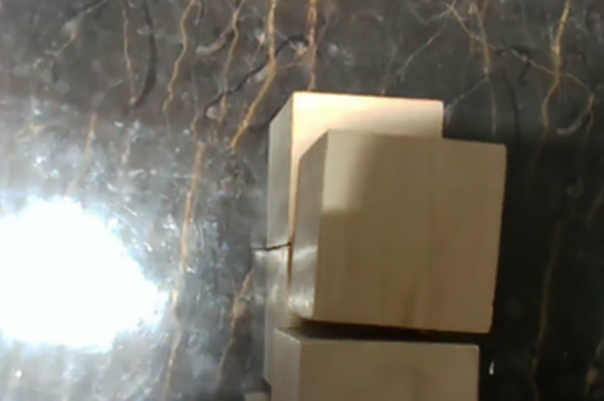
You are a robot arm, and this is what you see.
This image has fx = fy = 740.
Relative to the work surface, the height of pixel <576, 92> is 0.000 m.
